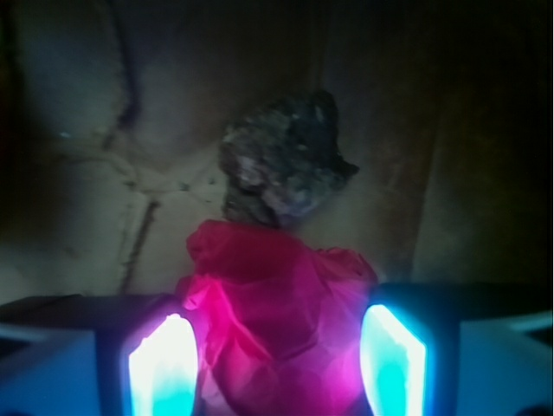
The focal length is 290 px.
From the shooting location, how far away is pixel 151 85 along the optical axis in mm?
86
